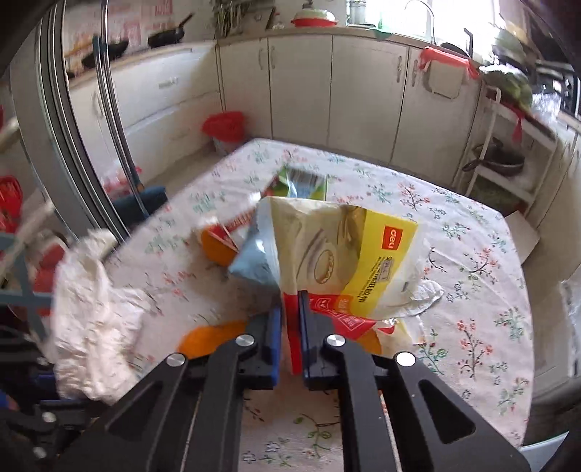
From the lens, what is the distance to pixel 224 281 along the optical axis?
19.4cm

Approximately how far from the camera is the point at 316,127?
1.126m

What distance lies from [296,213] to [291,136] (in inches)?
50.89

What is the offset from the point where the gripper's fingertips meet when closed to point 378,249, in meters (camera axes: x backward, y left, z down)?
(-0.003, -0.054, -0.033)

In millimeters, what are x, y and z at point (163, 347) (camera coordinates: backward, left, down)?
(-147, 103, 85)

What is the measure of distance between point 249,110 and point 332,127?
0.540 metres

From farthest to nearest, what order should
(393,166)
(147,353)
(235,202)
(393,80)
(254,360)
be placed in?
(393,166) > (393,80) > (235,202) > (147,353) > (254,360)

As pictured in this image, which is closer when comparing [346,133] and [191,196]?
[191,196]

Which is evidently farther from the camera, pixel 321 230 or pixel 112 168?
pixel 112 168

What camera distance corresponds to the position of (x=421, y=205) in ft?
0.874

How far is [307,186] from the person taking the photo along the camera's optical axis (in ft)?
0.591

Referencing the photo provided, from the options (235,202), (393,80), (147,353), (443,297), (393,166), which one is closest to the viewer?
(147,353)

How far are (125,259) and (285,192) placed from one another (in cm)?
19.9

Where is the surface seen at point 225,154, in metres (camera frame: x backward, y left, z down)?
(-1.277, 0.406, -0.553)

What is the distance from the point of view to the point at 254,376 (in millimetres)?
64

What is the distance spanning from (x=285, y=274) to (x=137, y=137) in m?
1.183

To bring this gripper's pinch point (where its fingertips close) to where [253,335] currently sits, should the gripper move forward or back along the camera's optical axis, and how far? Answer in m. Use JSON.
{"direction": "back", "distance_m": 0.046}

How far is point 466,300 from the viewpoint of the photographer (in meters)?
0.167

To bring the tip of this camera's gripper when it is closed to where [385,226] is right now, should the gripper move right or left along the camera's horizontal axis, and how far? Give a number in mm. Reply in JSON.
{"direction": "right", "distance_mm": 58}

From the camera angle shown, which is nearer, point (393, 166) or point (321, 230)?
point (321, 230)

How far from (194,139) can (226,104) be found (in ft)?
1.095

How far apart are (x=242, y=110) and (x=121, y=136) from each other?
3.149 feet

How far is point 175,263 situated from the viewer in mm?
207

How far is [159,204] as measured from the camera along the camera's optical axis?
28.59 inches

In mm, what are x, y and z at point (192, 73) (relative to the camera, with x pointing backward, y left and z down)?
(-920, 565, -986)

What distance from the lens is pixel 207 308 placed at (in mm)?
175

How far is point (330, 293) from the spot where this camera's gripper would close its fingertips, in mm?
24
